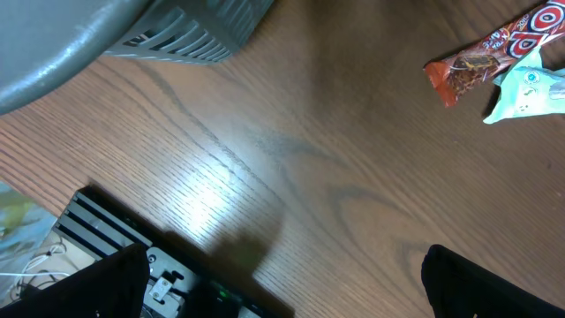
**Question:** I want to know the distance between the gripper fingertips and the grey basket at pixel (x=187, y=31). (Unit: inches) Round it. Format: JSON
**Answer:** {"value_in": 5}

**Question:** I want to know the distance between the gripper fingertips and the red-brown wrapper at pixel (x=455, y=74). (Unit: inches) Round it. Format: JSON
**Answer:** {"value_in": 12}

